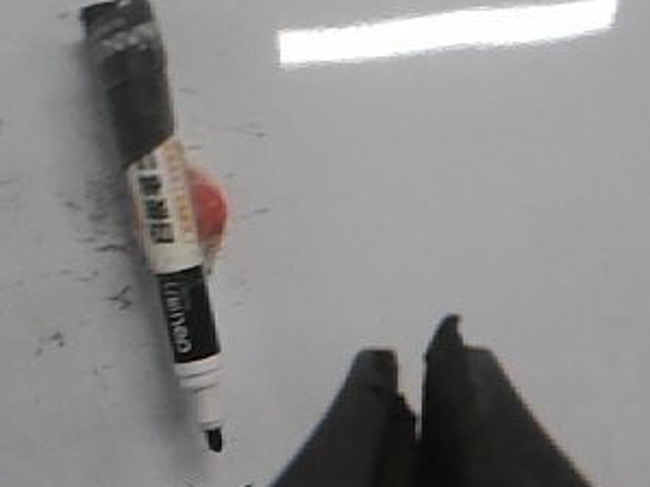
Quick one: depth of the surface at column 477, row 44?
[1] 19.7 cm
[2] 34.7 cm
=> 2
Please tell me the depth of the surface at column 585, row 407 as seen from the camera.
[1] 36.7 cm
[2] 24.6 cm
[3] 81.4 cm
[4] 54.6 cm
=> 1
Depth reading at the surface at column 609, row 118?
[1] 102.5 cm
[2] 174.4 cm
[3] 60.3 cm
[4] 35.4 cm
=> 4
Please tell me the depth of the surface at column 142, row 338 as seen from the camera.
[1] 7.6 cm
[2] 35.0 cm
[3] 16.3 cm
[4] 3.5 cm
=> 2
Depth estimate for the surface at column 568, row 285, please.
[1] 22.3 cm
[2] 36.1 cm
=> 2
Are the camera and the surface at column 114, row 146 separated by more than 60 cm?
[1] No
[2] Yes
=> 1
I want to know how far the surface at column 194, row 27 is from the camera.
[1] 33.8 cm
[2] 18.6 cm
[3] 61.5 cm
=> 1
